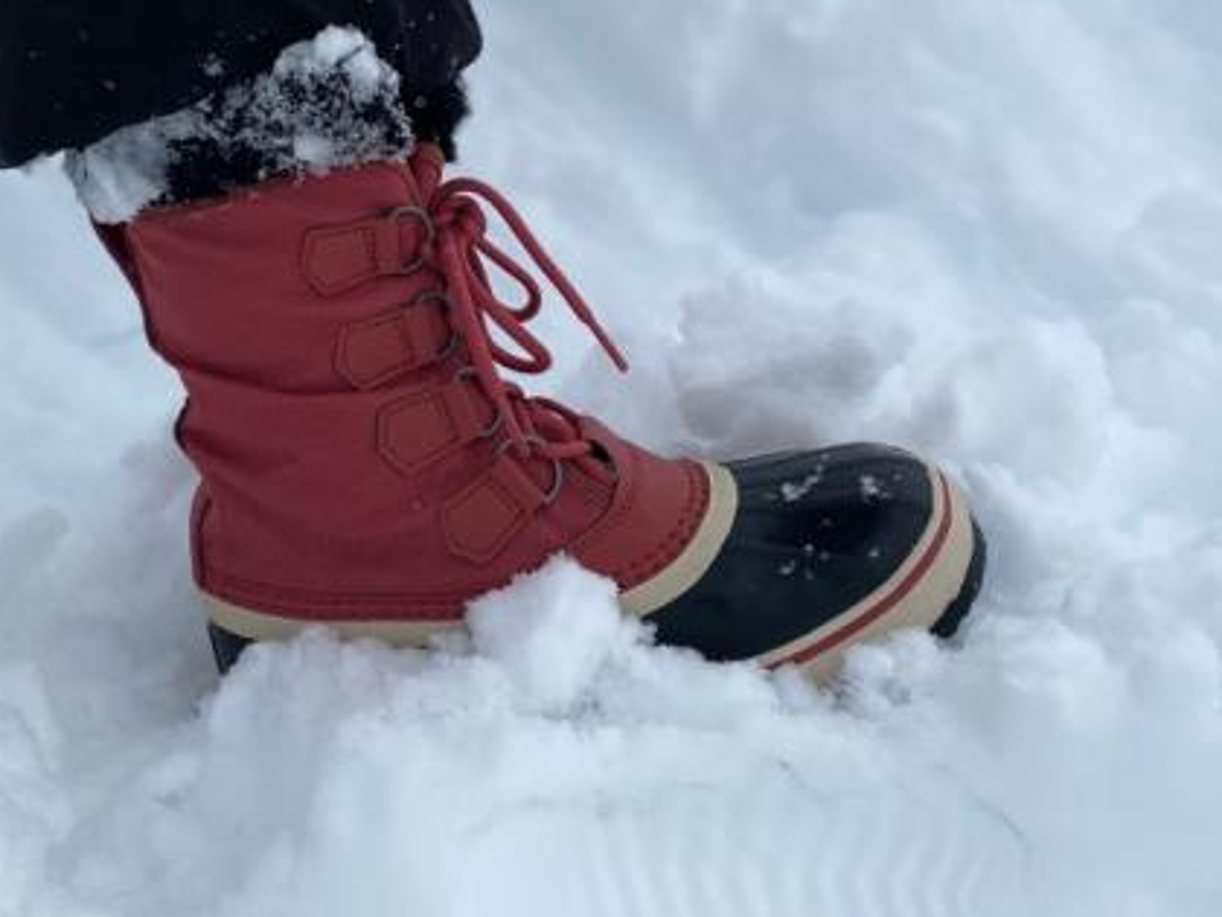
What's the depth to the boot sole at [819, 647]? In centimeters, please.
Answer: Roughly 97.3 centimeters.
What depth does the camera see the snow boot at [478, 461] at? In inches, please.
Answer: I'd say 38.0 inches.
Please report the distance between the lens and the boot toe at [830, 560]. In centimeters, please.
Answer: Somewhere near 97.8 centimeters.
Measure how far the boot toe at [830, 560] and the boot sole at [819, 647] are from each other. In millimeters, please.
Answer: Approximately 33 millimeters.
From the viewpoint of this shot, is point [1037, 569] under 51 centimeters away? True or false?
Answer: false
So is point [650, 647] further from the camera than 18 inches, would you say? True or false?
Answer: true
